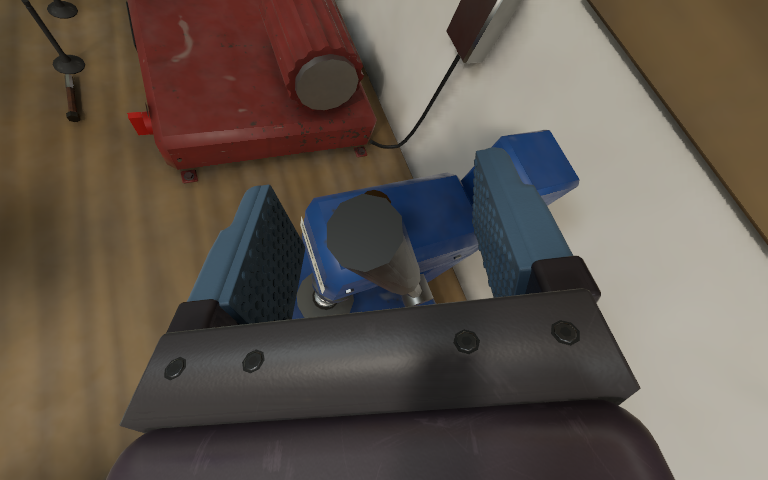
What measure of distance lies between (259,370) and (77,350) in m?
0.599

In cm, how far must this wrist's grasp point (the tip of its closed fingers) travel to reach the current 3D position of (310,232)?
15.5

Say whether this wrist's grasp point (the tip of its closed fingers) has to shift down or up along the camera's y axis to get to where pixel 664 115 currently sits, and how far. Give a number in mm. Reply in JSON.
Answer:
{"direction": "up", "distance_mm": 106}

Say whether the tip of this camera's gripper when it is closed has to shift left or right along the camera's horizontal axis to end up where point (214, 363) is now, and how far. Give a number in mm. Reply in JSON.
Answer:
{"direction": "left", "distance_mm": 33}

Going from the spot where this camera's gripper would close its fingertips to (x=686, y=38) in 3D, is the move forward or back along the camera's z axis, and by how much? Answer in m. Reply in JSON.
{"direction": "forward", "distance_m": 0.143}

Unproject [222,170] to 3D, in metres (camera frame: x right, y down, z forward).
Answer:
(-0.317, -0.137, 0.633)

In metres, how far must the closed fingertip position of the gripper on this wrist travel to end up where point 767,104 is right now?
0.323

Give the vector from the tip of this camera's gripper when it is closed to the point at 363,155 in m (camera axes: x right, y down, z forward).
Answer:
(-0.045, -0.179, 0.605)

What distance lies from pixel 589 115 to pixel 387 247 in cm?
40.1

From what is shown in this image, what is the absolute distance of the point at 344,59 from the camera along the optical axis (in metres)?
0.529

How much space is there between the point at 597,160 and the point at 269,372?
1.420 feet

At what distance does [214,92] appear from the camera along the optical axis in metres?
0.590

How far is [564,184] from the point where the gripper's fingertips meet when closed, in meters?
0.207

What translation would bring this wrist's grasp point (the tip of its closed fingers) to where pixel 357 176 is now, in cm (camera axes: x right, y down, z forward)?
(-5.7, -12.7, 58.5)

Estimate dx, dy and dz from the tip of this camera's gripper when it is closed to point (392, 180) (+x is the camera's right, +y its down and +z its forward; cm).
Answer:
(2.2, -12.2, 60.7)

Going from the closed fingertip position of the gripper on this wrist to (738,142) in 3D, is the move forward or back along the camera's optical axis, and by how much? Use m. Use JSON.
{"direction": "forward", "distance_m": 0.130}

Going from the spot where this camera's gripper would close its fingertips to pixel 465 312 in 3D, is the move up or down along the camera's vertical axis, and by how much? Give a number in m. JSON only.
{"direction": "down", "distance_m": 0.029}

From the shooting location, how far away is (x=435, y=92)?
1.906 feet

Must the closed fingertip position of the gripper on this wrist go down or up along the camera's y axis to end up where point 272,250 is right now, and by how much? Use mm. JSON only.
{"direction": "down", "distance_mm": 18}

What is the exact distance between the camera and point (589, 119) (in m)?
0.375
